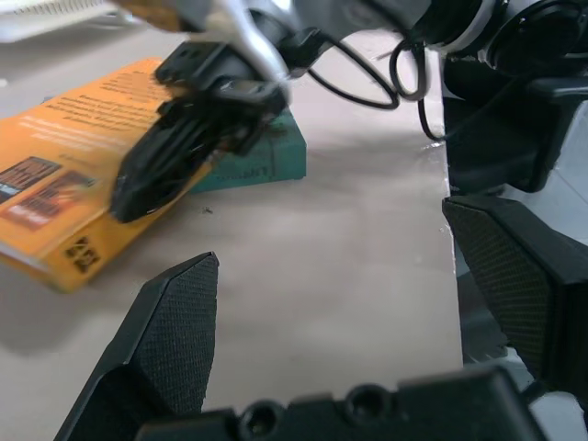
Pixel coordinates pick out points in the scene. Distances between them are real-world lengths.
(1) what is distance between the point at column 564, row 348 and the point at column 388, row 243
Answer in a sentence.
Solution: The Euclidean distance from the point at column 564, row 348 to the point at column 388, row 243 measures 7.3 inches.
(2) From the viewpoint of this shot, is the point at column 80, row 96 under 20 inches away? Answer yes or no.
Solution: Yes.
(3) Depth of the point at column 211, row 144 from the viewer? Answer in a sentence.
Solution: By my estimate, the point at column 211, row 144 is 7.7 inches from the camera.
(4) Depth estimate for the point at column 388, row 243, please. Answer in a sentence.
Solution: In camera coordinates, the point at column 388, row 243 has a depth of 9.7 inches.
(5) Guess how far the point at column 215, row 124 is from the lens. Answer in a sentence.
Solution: The distance between the lens and the point at column 215, row 124 is 7.5 inches.
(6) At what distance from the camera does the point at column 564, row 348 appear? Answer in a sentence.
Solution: Looking through the camera, the point at column 564, row 348 is about 2.5 inches away.
